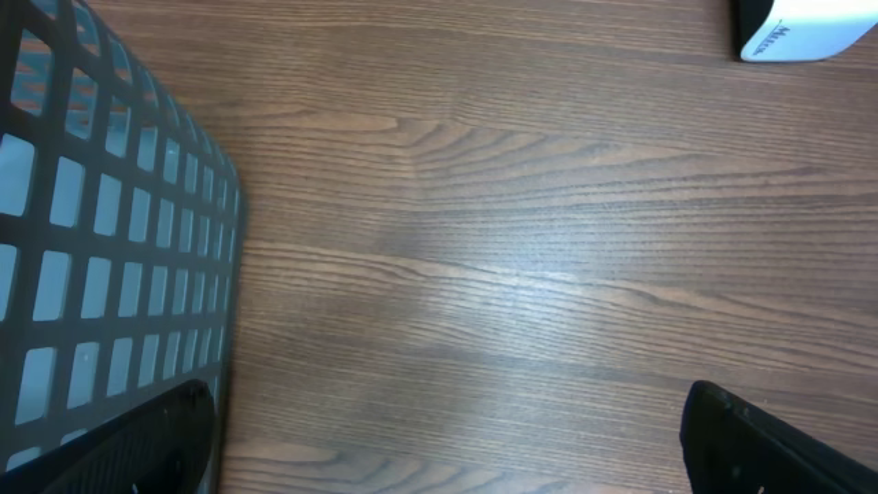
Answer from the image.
Right now, the white barcode scanner is 435mm from the gripper tips.
